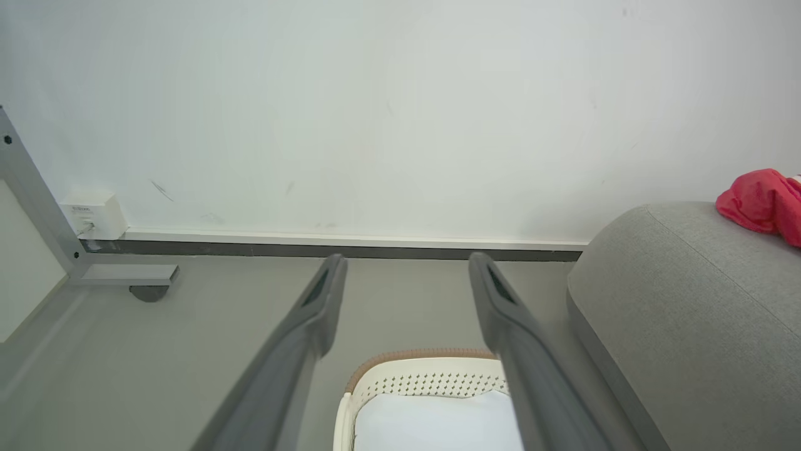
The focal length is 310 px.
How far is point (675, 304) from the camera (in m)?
0.431
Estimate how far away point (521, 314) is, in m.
0.077
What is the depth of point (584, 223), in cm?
83.9
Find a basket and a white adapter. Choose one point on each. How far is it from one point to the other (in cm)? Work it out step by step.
Basket: at (452, 373), depth ≈ 47.1 cm
White adapter: at (90, 207), depth ≈ 59.7 cm
Offset in the image plane ≈ 76.7 cm
Depth offset = 59.7 − 47.1 = 12.6 cm
Total distance = √(offset in the image plane² + depth offset²) = √(76.7² + 12.6²) = 77.7 cm
